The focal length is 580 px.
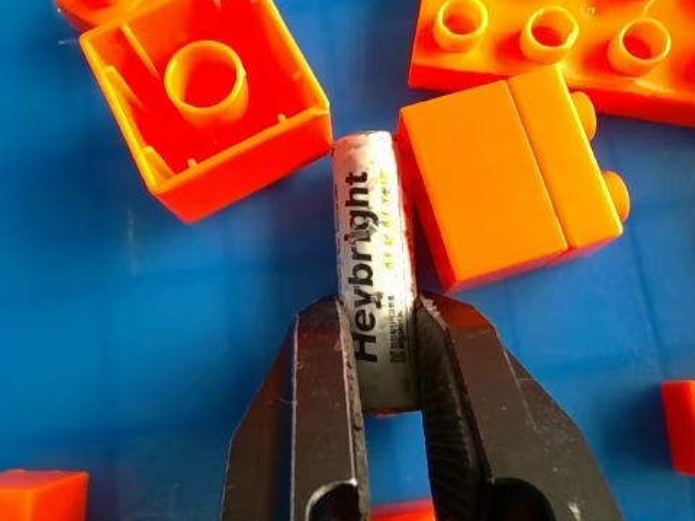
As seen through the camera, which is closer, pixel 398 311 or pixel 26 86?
pixel 398 311

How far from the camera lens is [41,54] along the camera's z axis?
0.406 ft

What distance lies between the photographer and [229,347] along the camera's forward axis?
0.11 m

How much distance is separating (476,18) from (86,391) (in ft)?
0.34

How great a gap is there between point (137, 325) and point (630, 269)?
0.317ft

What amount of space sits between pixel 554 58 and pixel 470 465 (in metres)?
0.08

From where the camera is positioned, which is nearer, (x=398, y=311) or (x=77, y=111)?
(x=398, y=311)

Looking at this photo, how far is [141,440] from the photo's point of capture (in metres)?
0.10

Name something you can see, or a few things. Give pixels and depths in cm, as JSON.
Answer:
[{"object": "silver battery", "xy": [370, 222], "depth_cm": 9.6}]

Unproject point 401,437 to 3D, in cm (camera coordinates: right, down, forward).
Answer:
(1.0, 3.3, 10.7)

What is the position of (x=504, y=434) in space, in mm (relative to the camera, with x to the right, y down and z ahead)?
(17, 19, 62)

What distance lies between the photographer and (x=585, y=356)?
0.359 feet

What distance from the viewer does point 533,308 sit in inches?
4.36

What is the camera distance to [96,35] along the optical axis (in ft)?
0.33

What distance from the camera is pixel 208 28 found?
108 millimetres

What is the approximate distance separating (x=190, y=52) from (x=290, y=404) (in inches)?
2.62

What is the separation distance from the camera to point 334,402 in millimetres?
67
